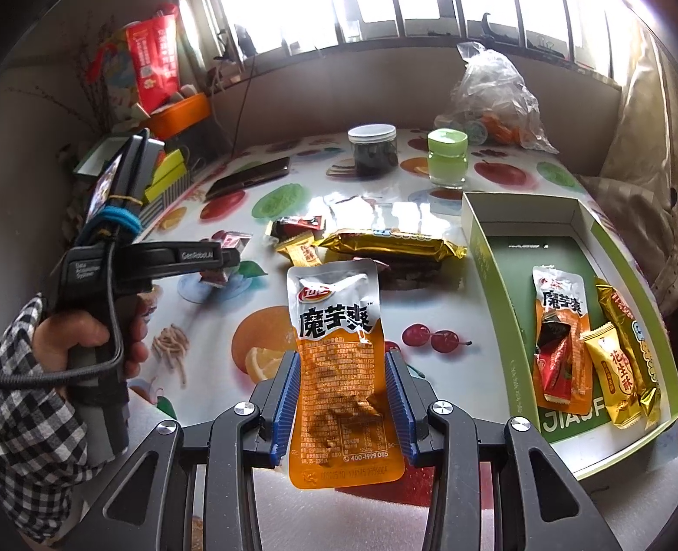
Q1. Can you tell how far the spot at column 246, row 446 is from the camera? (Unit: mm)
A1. 63 millimetres.

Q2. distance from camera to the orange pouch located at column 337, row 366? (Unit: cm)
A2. 12.0 centimetres.

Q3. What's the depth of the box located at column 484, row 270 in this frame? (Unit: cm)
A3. 18.3 centimetres.

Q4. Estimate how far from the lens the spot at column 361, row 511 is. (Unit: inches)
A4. 3.9 inches.

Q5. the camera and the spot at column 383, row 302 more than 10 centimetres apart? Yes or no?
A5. Yes.

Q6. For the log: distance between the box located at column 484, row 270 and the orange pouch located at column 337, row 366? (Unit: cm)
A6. 13.7 centimetres.

